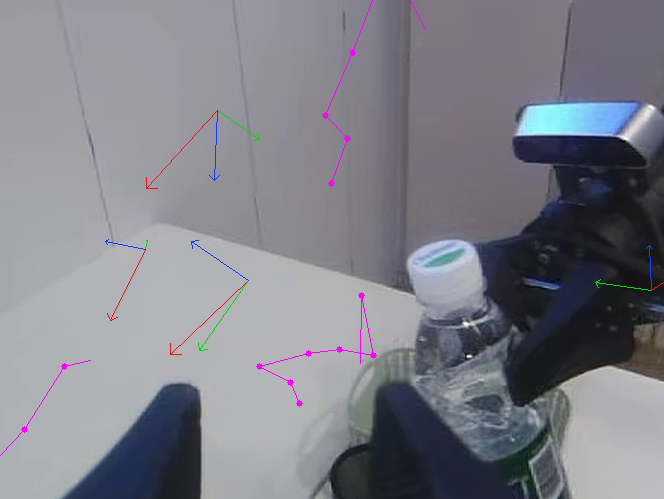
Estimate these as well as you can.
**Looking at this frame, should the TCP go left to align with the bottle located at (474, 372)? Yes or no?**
no

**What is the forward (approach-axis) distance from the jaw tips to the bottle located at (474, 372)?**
about 21.6 cm

